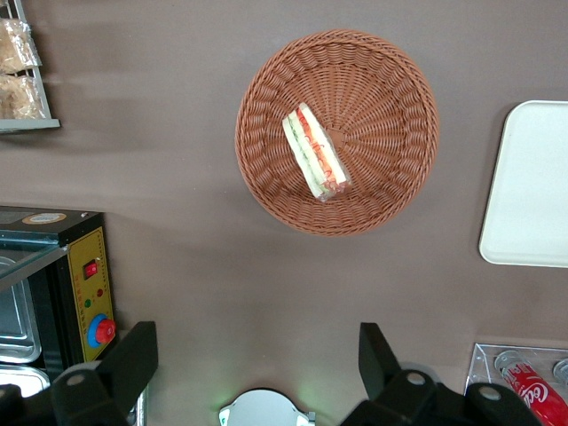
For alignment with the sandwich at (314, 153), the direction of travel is right.
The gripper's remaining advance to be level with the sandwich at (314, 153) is 0.325 m.
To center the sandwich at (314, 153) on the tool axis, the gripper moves 0.052 m to the right and 0.088 m up.
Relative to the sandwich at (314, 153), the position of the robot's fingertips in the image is lower.
